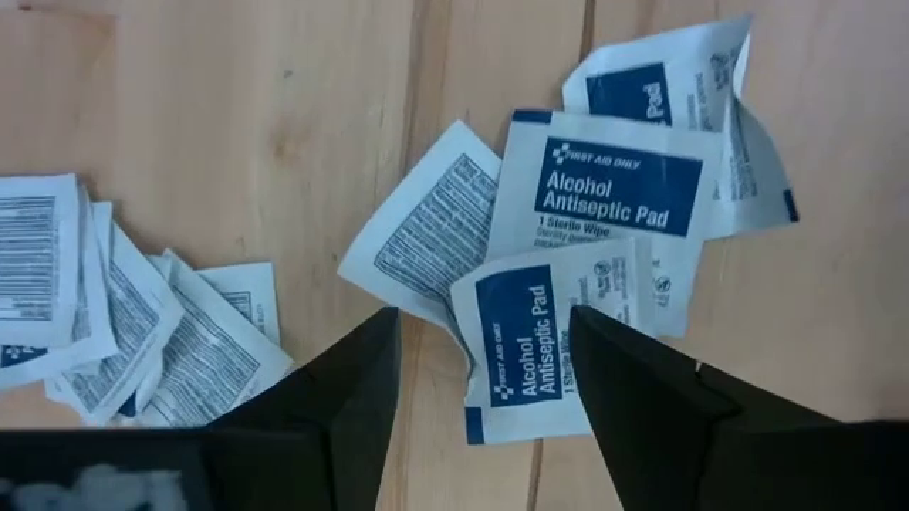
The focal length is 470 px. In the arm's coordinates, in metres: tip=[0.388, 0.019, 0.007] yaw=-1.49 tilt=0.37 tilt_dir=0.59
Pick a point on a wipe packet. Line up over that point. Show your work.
Wipe packet: pixel (516, 297)
Spot straight below the gripper: (498, 328)
Offset right in the picture ≈ 0.004 m
Offset up in the picture ≈ 0.008 m
Picture right, in the arm's axes = (cos(yaw), sin(yaw)) = (cos(-1.49), sin(-1.49)) = (0.081, -0.997)
Picture up, in the arm's axes = (-sin(yaw), cos(yaw)) = (0.997, 0.081)
Move = offset right × picture right + offset up × picture up = 0.004 × (0.081, -0.997) + 0.008 × (0.997, 0.081) = (0.008, -0.003) m
Target = tip + move = (0.388, 0.019) + (0.008, -0.003) = (0.396, 0.016) m
Distance to move = √(0.008² + (-0.003)²) = 0.009 m
Lined up to begin with (within 0.02 m)? 0.009 < 0.02, so yes
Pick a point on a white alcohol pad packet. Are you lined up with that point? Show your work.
White alcohol pad packet: pixel (607, 176)
Spot straight below the gripper: (498, 328)
Offset right in the picture ≈ 0.025 m
Offset up in the picture ≈ 0.037 m
Picture right, in the arm's axes = (cos(yaw), sin(yaw)) = (cos(-1.49), sin(-1.49)) = (0.081, -0.997)
Picture up, in the arm's axes = (-sin(yaw), cos(yaw)) = (0.997, 0.081)
Move = offset right × picture right + offset up × picture up = 0.025 × (0.081, -0.997) + 0.037 × (0.997, 0.081) = (0.039, -0.022) m
Target = tip + move = (0.388, 0.019) + (0.039, -0.022) = (0.427, -0.003) m
Distance to move = √(0.039² + (-0.022)²) = 0.045 m
Lined up (within 0.02 m)? 0.045 ≥ 0.02, so no
